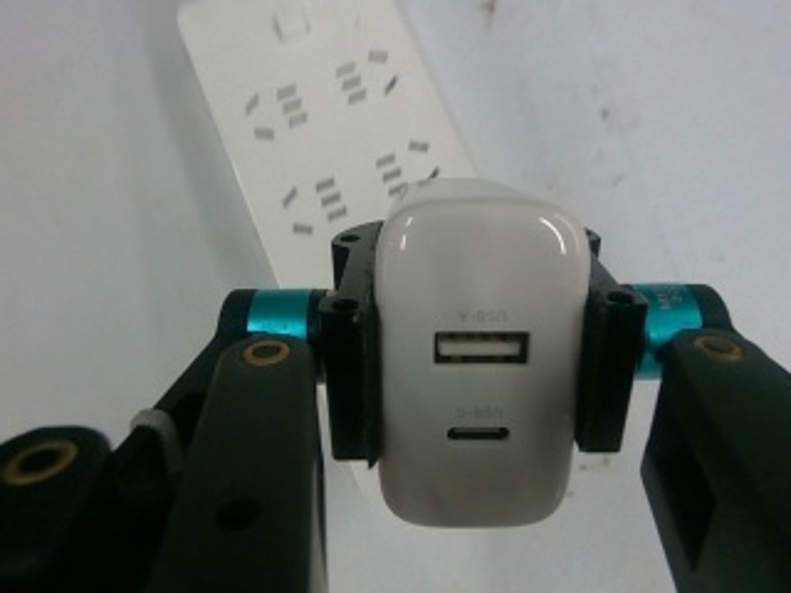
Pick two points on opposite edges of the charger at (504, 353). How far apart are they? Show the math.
Actual size ≈ 3.3 cm
Edge pixels: (381, 353), (577, 353)
Size in the image = 577 − 381 = 196 px
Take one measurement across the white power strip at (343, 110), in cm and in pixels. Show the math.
Actual size ≈ 8.4 cm
Edge pixels: (230, 155), (428, 78)
Size in the image = √((428 − 230)² + (155 − 78)²) = 212 px
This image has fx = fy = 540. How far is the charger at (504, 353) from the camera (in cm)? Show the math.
Distance from the camera = focal length × actual size ÷ size in the image = 540 × 3.3 ÷ 196 = 9.1 cm
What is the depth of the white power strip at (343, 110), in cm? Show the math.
Distance from the camera = focal length × actual size ÷ size in the image = 540 × 8.4 ÷ 212 = 21.4 cm
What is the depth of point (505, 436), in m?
0.093
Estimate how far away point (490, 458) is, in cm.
9.4
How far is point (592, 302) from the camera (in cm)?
8.7
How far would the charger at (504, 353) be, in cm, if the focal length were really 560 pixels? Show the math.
Distance from the camera = focal length × actual size ÷ size in the image = 560 × 3.3 ÷ 196 = 9.4 cm
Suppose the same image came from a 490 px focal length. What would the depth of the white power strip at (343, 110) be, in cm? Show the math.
Distance from the camera = focal length × actual size ÷ size in the image = 490 × 8.4 ÷ 212 = 19.4 cm
